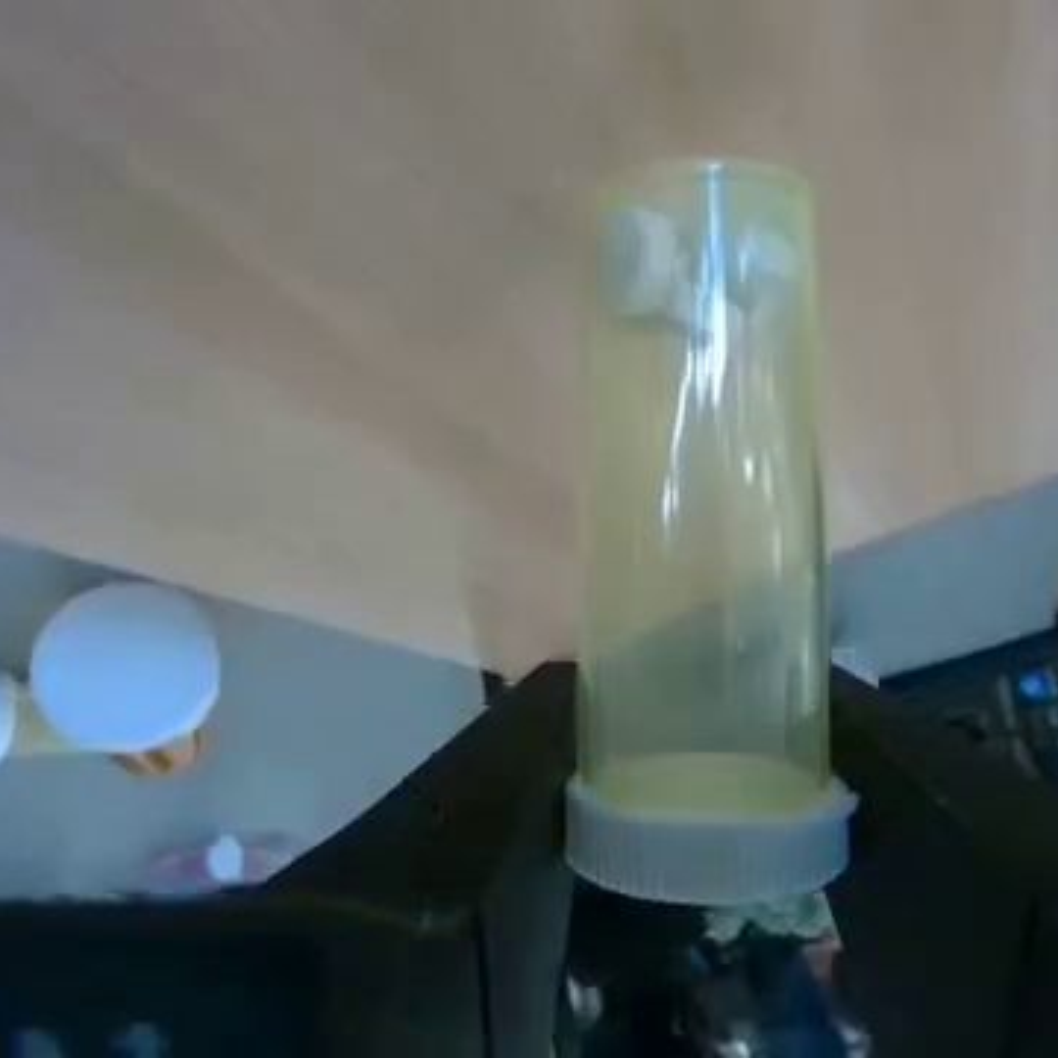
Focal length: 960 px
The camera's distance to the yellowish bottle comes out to 8.2 centimetres.
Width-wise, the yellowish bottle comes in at 2.2 centimetres.
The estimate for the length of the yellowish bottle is 6.3 centimetres.
